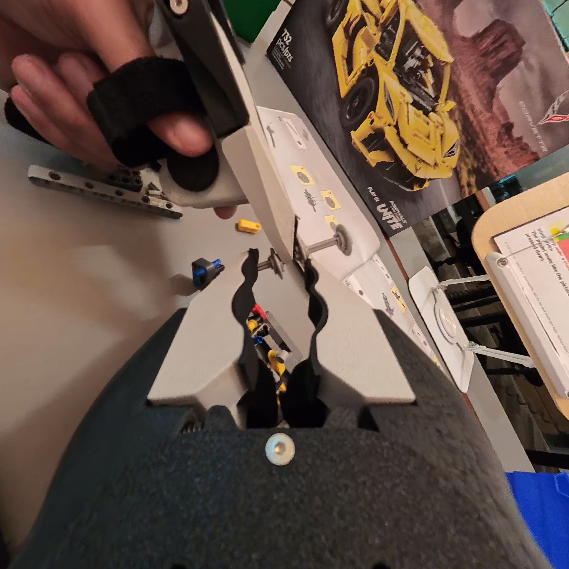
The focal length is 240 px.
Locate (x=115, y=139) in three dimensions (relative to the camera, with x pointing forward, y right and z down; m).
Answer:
(0.096, -0.068, -0.058)

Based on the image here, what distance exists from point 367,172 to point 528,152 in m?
0.205

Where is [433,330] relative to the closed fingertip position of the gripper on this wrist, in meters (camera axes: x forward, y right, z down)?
(0.283, 0.272, 0.099)

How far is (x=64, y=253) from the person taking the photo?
0.142 meters

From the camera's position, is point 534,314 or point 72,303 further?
point 534,314

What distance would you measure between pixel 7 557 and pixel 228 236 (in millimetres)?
208

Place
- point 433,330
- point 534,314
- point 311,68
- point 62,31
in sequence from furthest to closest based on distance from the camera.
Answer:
point 433,330 > point 311,68 > point 534,314 > point 62,31

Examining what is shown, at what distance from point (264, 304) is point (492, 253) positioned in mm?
343

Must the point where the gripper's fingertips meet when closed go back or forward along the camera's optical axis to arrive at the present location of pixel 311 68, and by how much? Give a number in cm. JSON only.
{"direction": "forward", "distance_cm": 22.6}

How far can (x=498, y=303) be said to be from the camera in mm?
2267

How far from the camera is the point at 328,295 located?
10.2cm

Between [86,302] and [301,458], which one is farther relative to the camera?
[86,302]

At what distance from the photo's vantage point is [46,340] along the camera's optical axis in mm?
125

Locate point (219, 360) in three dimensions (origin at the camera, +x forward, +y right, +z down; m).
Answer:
(0.073, -0.020, 0.023)

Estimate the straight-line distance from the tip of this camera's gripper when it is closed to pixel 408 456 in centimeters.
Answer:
11.8

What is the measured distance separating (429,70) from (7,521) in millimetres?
537

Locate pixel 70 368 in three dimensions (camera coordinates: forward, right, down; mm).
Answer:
(126, -114, 44)

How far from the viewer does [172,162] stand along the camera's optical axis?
0.113 metres

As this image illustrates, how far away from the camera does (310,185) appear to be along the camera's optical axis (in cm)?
33.3

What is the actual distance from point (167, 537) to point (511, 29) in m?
0.489

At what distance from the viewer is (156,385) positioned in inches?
2.60

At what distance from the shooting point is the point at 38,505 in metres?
0.105

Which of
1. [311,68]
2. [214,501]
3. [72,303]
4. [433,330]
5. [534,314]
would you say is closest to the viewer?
[214,501]

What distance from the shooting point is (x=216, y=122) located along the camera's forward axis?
9.4 centimetres

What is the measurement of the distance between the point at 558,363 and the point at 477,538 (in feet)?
1.412

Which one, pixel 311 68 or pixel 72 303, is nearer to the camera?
pixel 72 303

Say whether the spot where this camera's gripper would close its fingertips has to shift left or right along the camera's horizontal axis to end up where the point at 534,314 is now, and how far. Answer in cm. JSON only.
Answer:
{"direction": "right", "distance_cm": 33.4}
